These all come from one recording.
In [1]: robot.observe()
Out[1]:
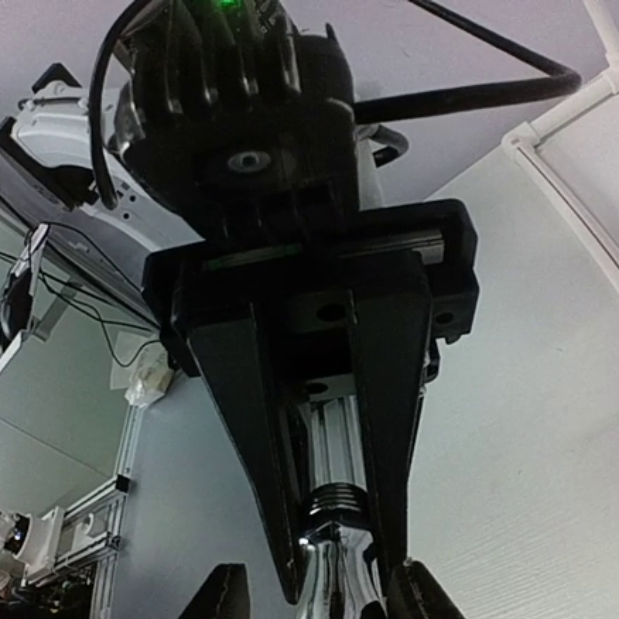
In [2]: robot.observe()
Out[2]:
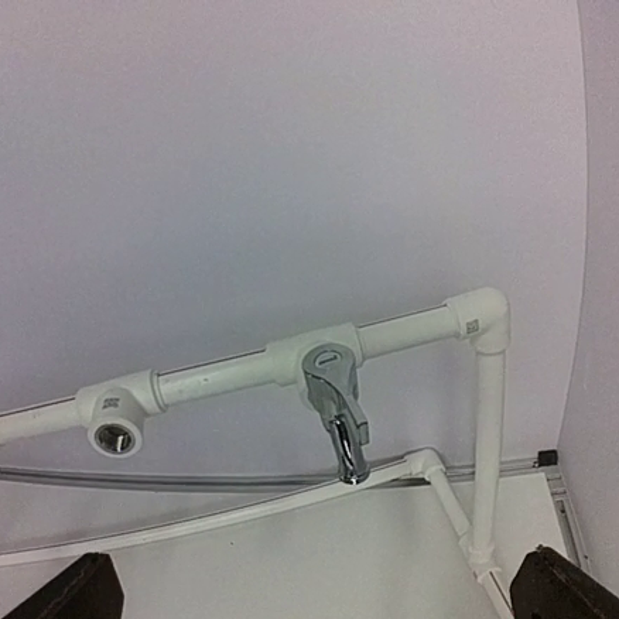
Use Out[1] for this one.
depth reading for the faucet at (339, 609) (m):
0.090
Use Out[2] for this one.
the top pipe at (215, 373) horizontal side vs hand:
left
